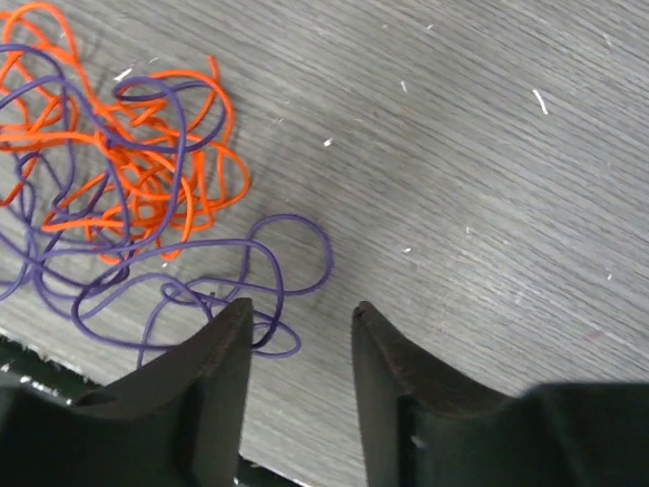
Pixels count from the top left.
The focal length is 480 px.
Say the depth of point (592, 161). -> The camera is 17.6 cm from point (592, 161).
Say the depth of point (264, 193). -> The camera is 18.0 cm from point (264, 193).
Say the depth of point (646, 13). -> The camera is 16.9 cm from point (646, 13).
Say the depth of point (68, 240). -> The camera is 18.2 cm from point (68, 240).
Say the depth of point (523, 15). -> The camera is 16.9 cm from point (523, 15).
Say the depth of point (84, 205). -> The camera is 18.2 cm from point (84, 205).
